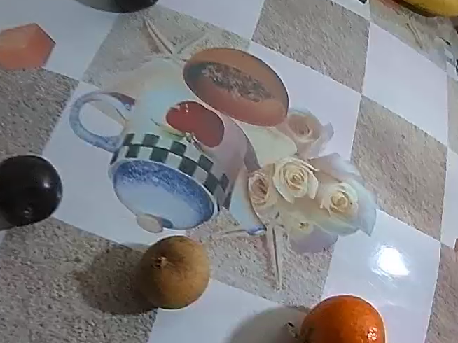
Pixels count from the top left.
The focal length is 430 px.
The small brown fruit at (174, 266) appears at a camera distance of 146 mm.
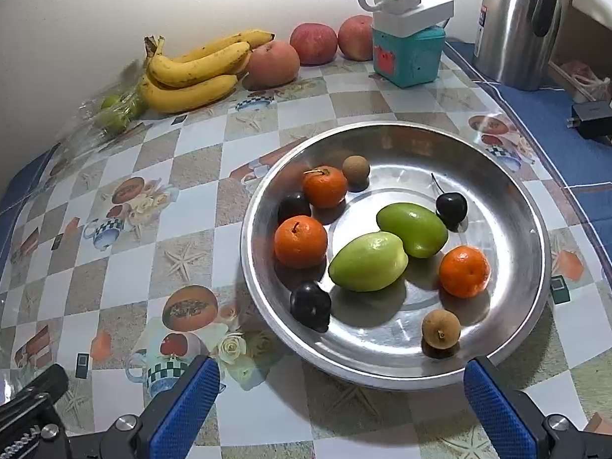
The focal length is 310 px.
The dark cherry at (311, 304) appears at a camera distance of 199 mm.
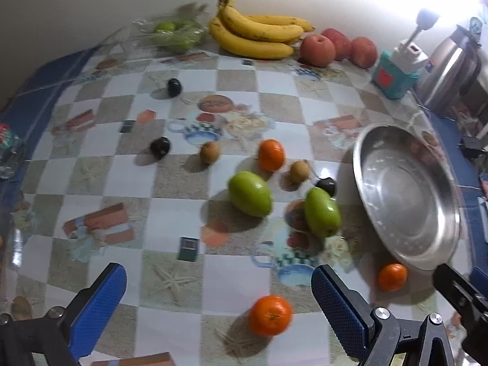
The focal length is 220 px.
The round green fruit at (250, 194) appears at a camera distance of 216 mm.
